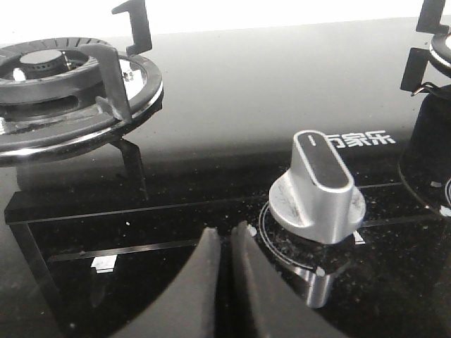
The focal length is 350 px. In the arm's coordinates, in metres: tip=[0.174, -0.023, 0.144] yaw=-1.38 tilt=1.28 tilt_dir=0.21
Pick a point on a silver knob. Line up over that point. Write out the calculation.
Silver knob: pixel (318, 189)
Spot straight below the gripper: (225, 312)
Gap right in the picture ≈ 0.036 m
Gap up in the picture ≈ 0.024 m
Picture right, in the arm's axes = (cos(yaw), sin(yaw)) = (cos(-1.38), sin(-1.38)) = (0.190, -0.982)
Picture up, in the arm's axes = (-sin(yaw), cos(yaw)) = (0.982, 0.190)
Move = gap right · picture right + gap up · picture up = 0.036 · (0.190, -0.982) + 0.024 · (0.982, 0.190) = (0.030, -0.031) m
Goal = tip + move = (0.174, -0.023) + (0.030, -0.031) = (0.204, -0.054) m
Length of the move = √(0.030² + (-0.031)²) = 0.043 m
Lined up already (within 0.02 m)? 0.043 ≥ 0.02, so no
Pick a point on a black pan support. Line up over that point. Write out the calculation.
Black pan support: pixel (64, 84)
Spot straight below the gripper: (225, 312)
Gap right in the picture ≈ -0.126 m
Gap up in the picture ≈ 0.180 m
Picture right, in the arm's axes = (cos(yaw), sin(yaw)) = (cos(-1.38), sin(-1.38)) = (0.190, -0.982)
Picture up, in the arm's axes = (-sin(yaw), cos(yaw)) = (0.982, 0.190)
Move = gap right · picture right + gap up · picture up = -0.126 · (0.190, -0.982) + 0.180 · (0.982, 0.190) = (0.153, 0.158) m
Goal = tip + move = (0.174, -0.023) + (0.153, 0.158) = (0.327, 0.135) m
Length of the move = √(0.153² + 0.158²) = 0.220 m
Lined up already (within 0.02 m)? 0.220 ≥ 0.02, so no
